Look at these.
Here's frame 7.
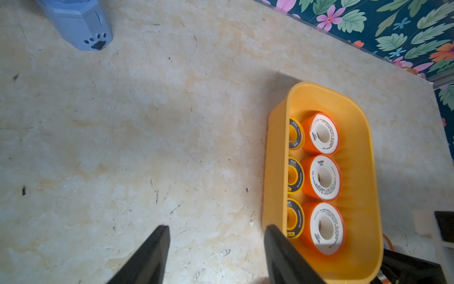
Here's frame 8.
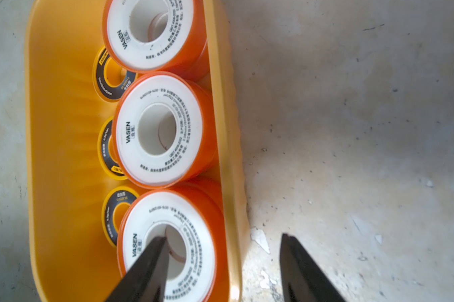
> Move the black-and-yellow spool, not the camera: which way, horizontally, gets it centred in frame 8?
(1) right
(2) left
(1) right
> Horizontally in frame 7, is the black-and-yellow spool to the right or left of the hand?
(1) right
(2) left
(1) right
